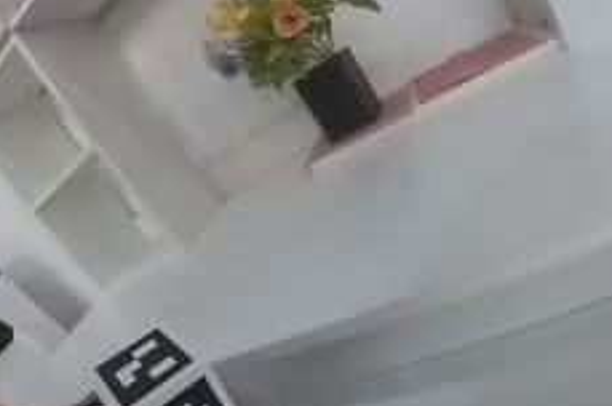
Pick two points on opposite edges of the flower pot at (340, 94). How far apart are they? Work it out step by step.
Actual span ≈ 10.3 cm
Edge pixels: (310, 114), (367, 79)
Span in pixels = √((367 - 310)² + (114 - 79)²) = 67 px
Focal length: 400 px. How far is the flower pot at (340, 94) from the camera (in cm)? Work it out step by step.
Distance = focal length × actual span / span in pixels = 400 × 10.3 / 67 = 61.5 cm
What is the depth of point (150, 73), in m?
0.808
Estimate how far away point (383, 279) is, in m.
0.308
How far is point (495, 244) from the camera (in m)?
0.257
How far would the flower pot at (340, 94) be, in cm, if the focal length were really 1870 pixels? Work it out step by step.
Distance = focal length × actual span / span in pixels = 1870 × 10.3 / 67 = 287.5 cm
